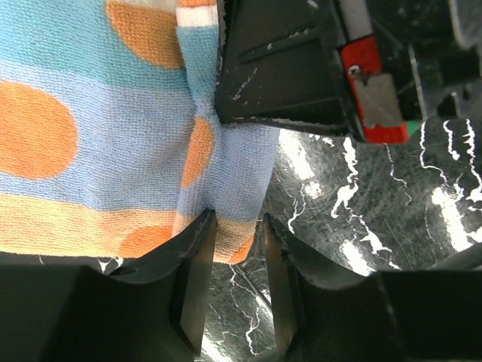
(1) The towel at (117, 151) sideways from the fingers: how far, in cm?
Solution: 5.4 to the left
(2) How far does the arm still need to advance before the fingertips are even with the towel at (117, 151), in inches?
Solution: 0.5
